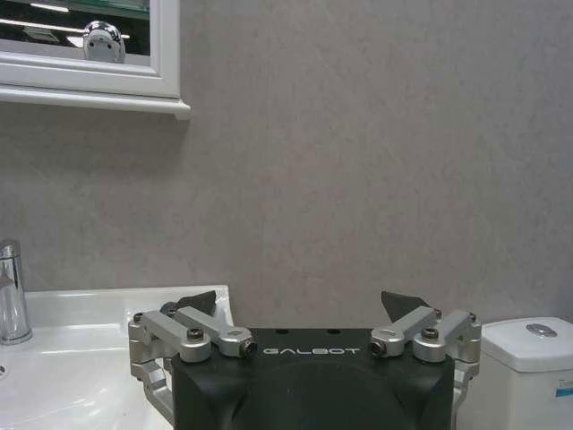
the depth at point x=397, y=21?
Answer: ~75.9 cm
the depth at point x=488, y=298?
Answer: ~93.0 cm
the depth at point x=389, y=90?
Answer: ~78.0 cm
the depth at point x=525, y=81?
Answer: ~85.0 cm
